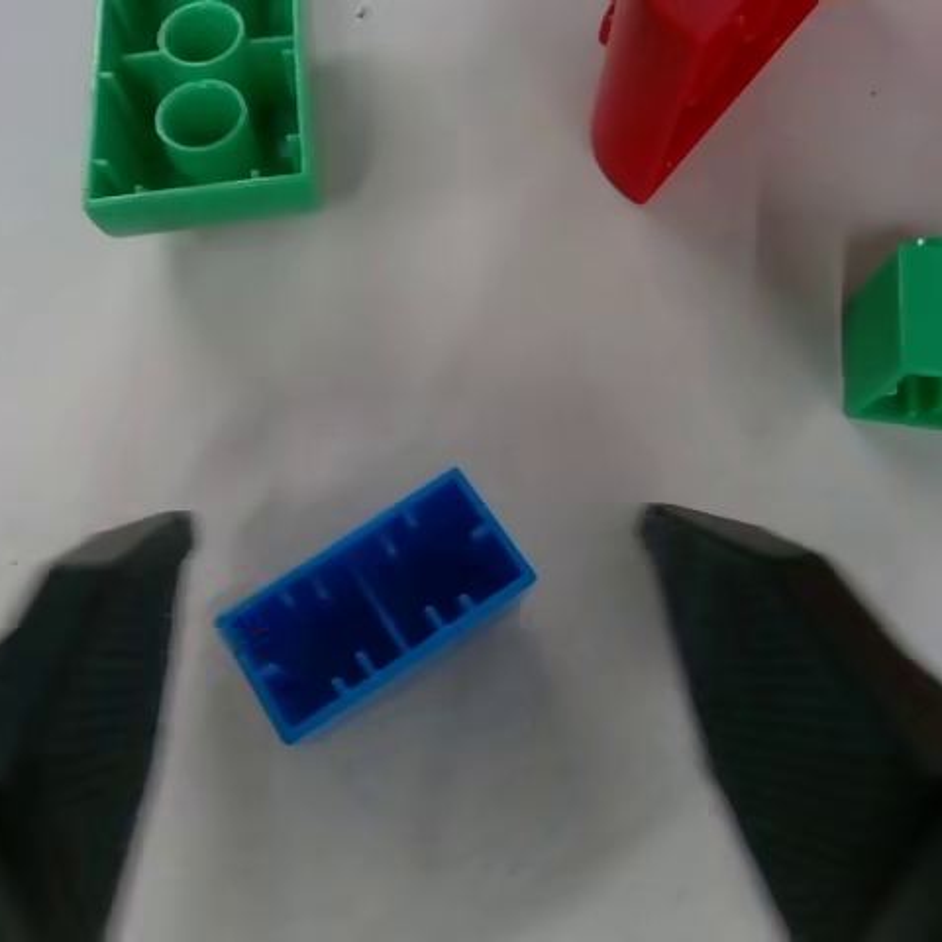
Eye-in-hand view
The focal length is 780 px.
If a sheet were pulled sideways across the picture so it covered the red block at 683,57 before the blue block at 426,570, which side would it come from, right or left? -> Right.
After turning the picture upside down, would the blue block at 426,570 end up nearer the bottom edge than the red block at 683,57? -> No.
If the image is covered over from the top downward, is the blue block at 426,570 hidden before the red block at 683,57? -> No.
